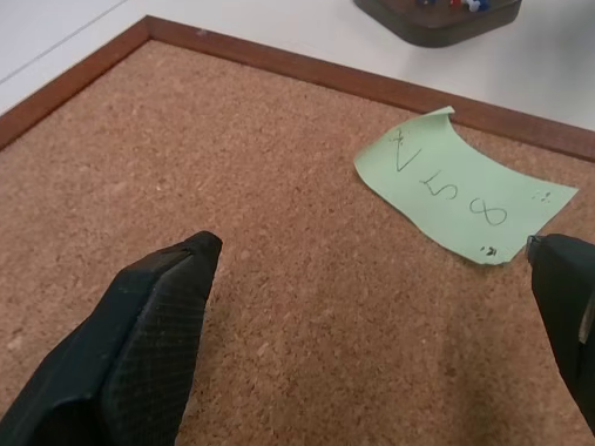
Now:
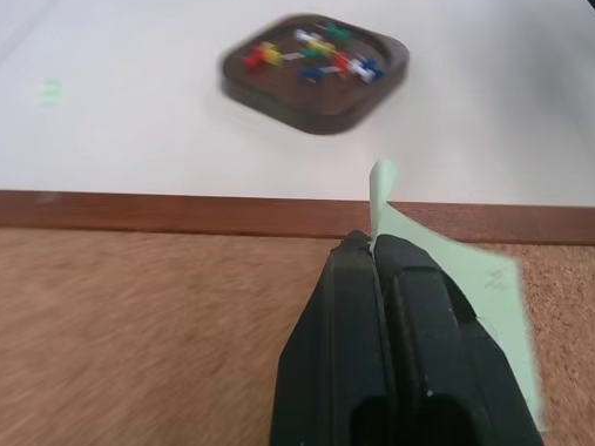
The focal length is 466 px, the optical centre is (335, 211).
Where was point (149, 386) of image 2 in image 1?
[219, 148]
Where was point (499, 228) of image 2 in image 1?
[522, 129]
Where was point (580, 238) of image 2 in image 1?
[593, 156]
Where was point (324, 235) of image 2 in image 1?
[377, 98]
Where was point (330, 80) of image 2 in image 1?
[441, 3]
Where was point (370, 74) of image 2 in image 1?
[477, 5]
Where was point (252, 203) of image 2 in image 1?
[335, 67]
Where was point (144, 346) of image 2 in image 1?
[226, 127]
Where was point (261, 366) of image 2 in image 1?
[293, 158]
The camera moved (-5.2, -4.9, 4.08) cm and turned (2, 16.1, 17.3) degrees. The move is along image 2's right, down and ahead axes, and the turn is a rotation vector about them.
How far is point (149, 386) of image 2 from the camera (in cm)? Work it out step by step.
Match in image 1: (219, 148)
Lens distortion: small
With the camera's turn undone = (219, 148) rotated by (-2, -16.1, -17.3) degrees = (54, 221)
Shift in y = 221 − 386 = -165 px
Pixels from centre = 221 − 211 = 10 px
Depth = (focal length × move down − pixels from centre × move ahead) / shift = (466 × (-4.9) − 10 × 4.08) / (-165) = (-2283.4 − 40.8) / (-165) = -2324.2 / (-165) = 14.1 cm
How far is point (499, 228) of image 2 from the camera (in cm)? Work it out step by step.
Match in image 1: (522, 129)
Lens distortion: small
With the camera's turn undone = (522, 129) rotated by (-2, -16.1, -17.3) degrees = (356, 120)
Shift in x = 356 − 499 = -143 px
Pixels from centre = 356 − 335 = 21 px
Depth = (focal length × move right − pixels from centre × move ahead) / shift = (466 × (-5.2) − 21 × 4.08) / (-143) = (-2423.2 − 85.68) / (-143) = -2508.88 / (-143) = 17.5 cm
